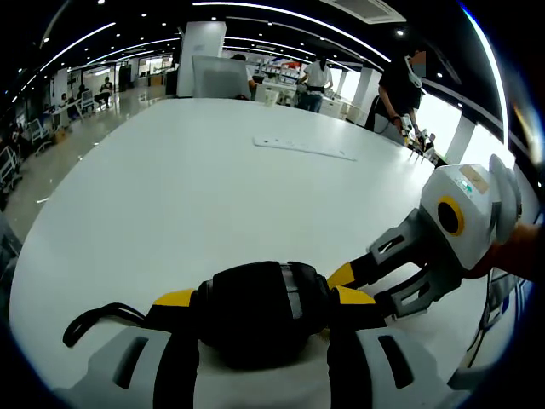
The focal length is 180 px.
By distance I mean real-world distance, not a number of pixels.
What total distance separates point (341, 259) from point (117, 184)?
35.8 centimetres

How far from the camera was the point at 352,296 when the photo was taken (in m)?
0.088

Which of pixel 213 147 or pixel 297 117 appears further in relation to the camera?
pixel 297 117

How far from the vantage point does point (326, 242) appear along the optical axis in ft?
0.727

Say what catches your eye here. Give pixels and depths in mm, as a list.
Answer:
- black tape measure [260, 312]: 73 mm

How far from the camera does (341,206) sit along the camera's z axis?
28.7 centimetres

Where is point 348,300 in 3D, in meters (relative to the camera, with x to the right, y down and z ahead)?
(0.045, 0.053, 0.086)

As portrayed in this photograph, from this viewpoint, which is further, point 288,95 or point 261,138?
point 288,95

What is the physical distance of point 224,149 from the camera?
35.7 centimetres

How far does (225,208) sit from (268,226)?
62 millimetres

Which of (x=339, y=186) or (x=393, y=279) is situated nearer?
(x=393, y=279)

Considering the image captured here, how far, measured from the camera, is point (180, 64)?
2.523m

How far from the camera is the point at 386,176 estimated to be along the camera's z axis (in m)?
0.458

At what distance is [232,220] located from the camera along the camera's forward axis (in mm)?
219

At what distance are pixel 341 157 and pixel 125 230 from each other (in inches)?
20.20

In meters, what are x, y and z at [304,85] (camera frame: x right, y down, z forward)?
(0.559, -1.923, 2.346)

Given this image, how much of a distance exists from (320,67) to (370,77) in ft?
11.705

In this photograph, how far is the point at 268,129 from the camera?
510mm
